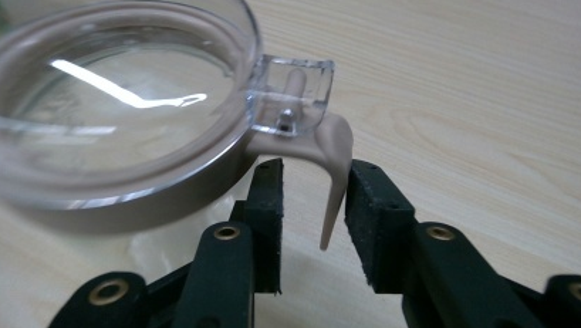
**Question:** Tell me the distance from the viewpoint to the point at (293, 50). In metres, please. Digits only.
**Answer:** 0.252

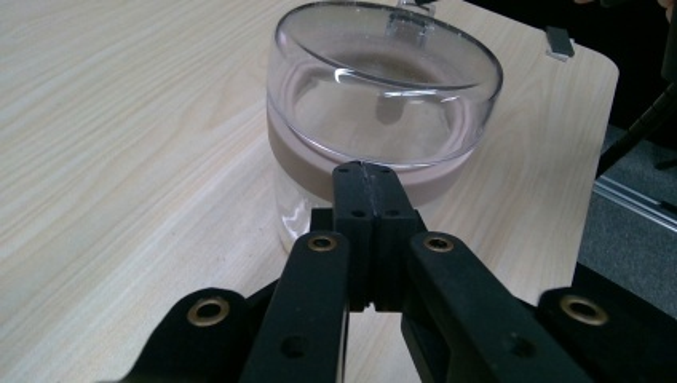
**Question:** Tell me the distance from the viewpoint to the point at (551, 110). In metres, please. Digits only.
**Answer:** 0.286

